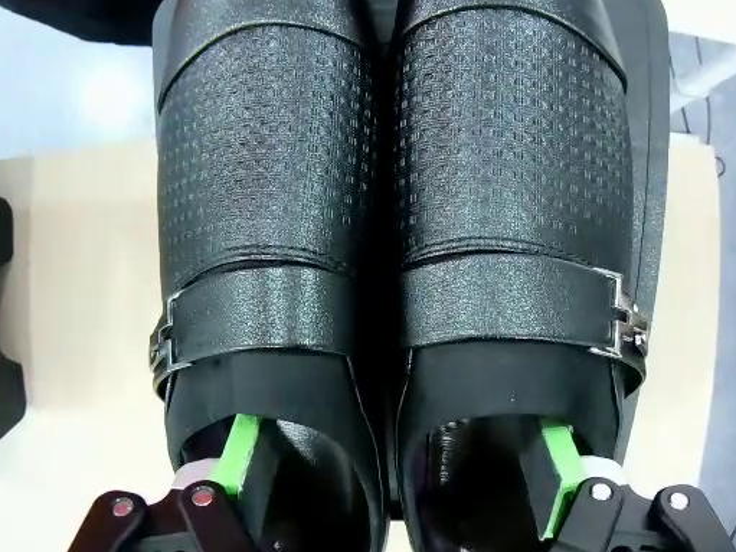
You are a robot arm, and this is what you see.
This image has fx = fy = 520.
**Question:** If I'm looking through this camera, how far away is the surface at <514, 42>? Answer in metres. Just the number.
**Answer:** 0.122

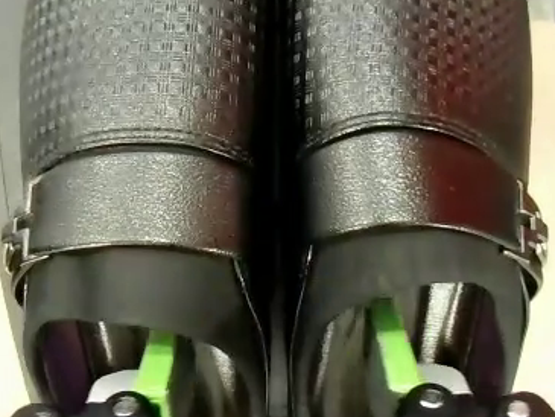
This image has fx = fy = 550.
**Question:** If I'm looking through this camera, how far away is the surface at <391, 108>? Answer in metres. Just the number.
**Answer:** 0.113

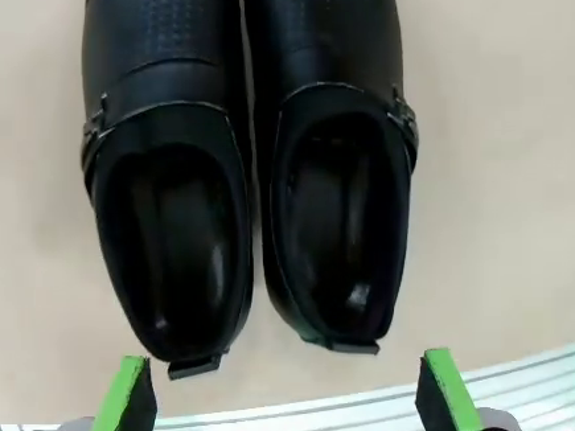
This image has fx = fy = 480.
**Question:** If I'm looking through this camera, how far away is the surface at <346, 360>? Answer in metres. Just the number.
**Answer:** 0.322

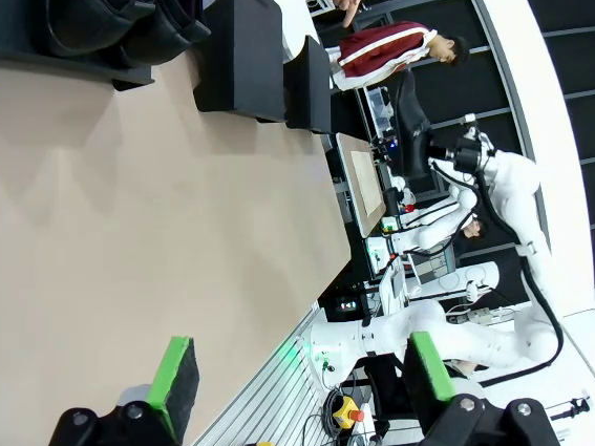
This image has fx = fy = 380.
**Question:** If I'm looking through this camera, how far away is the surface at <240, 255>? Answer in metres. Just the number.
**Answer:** 0.581

